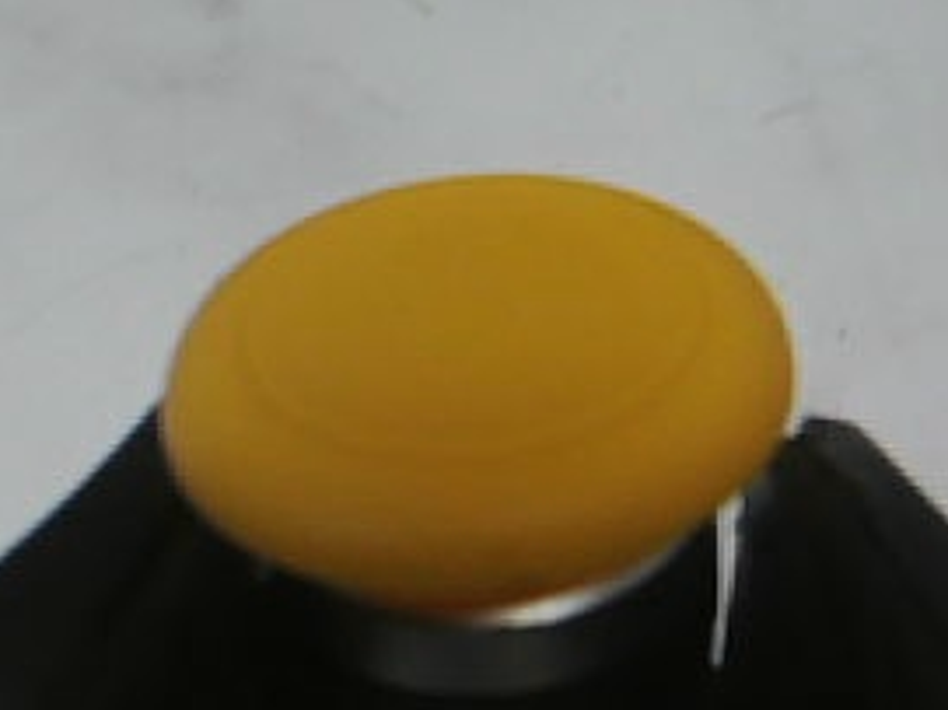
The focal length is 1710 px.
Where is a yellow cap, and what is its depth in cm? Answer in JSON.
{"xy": [470, 393], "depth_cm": 10.3}
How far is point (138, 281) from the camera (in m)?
0.250
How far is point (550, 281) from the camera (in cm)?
11.1
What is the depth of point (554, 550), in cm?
9.8
